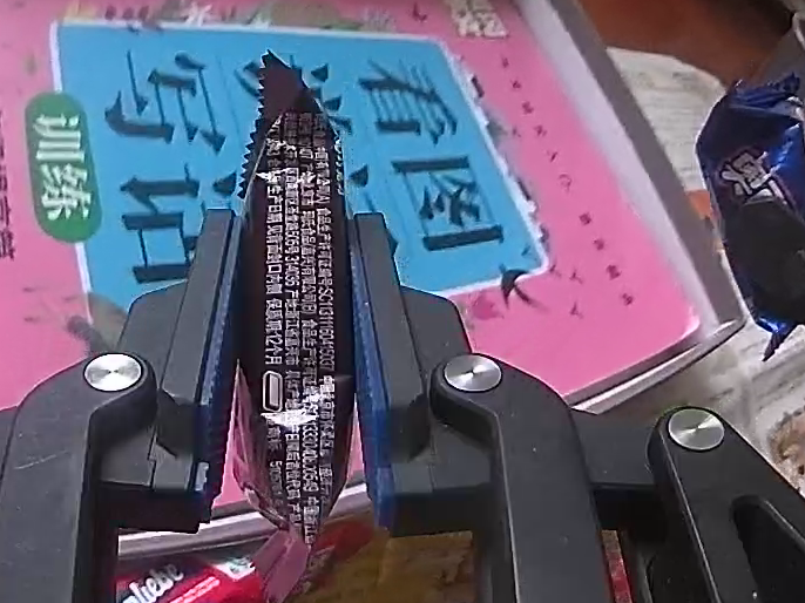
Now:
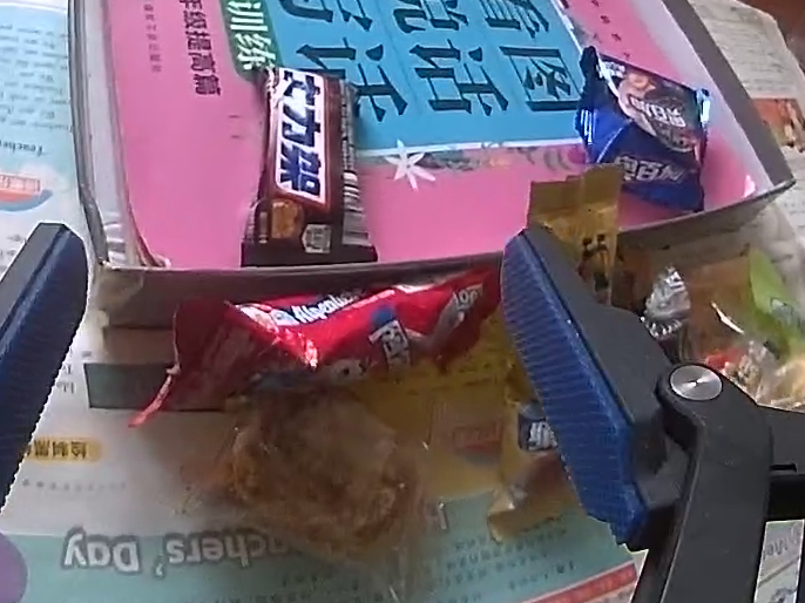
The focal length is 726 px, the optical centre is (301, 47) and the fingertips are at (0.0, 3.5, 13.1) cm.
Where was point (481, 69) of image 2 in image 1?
[365, 198]
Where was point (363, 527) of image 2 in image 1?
out of view
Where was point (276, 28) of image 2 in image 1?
[96, 155]
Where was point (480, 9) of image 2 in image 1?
[369, 109]
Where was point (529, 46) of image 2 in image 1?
[430, 156]
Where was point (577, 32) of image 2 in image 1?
[492, 129]
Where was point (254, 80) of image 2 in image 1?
[59, 234]
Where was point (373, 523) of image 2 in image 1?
out of view
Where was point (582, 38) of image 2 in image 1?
[498, 136]
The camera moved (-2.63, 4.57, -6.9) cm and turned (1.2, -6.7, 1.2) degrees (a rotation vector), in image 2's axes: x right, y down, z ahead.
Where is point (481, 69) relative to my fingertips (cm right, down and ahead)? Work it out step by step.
Same point in image 1: (365, 198)
Lens distortion: small
Corrected for the turn = (365, 198) rotated by (-1.2, 6.7, -1.2) degrees = (456, 214)
Disparity in y = 214 - 69 = 145 px
Pixels from centre = 214 - 47 = 167 px
Depth = (focal length * move down - pixels from centre * move ahead) / disparity = (726 * 4.57 - 167 * (-6.9)) / 145 = (3317.82 - (-1152.3)) / 145 = 4470.12 / 145 = 30.8 cm
Right of the camera ~ 7.8 cm
Down from the camera ~ 1.0 cm
Offset = (right, down, depth) - fingertips = (7.8, 1.0, 30.8) - (0.0, 3.5, 13.1) = (7.8, -2.5, 17.7) cm
Would the fingertips close on that exact spot? no
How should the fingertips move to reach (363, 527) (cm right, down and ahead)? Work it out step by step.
Same point in image 1: out of view, so can't triangulate
Depth ~ 15.5 cm
Right of the camera ~ 1.6 cm
Down from the camera ~ 12.2 cm
Offset = (right, down, depth) - fingertips = (1.6, 12.2, 15.5) - (0.0, 3.5, 13.1) = (1.6, 8.7, 2.4) cm
Would the fingertips close on that exact spot? no
